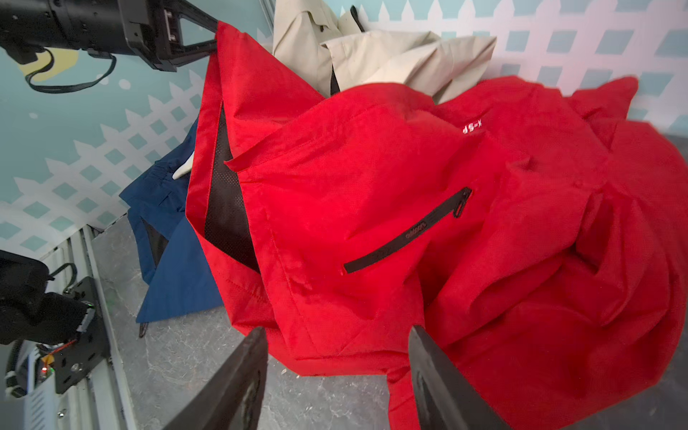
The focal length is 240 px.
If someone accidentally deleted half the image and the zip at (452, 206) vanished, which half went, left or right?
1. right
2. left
1. right
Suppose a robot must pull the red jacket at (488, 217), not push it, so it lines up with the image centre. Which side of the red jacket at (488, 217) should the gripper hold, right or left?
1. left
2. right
1. left
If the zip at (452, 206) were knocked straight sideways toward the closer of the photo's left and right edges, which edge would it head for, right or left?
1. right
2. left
1. right
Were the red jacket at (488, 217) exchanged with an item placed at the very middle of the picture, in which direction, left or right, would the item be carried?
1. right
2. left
1. right
